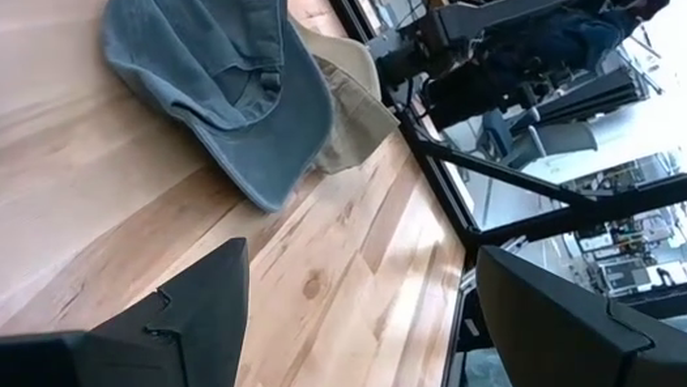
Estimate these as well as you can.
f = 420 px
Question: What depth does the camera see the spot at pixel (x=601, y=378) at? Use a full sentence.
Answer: The photo places the spot at pixel (x=601, y=378) at a depth of 6.6 cm.

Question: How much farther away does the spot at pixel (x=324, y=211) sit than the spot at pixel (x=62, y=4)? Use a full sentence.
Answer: The spot at pixel (x=324, y=211) is farther from the camera than the spot at pixel (x=62, y=4) by 17.7 cm.

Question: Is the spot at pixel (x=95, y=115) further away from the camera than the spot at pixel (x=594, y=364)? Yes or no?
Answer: Yes.

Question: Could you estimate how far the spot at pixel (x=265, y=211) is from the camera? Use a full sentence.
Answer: The estimated depth of the spot at pixel (x=265, y=211) from the camera is 37.4 cm.

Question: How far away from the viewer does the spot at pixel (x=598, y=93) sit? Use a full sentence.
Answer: The camera's distance to the spot at pixel (x=598, y=93) comes out to 364.4 cm.

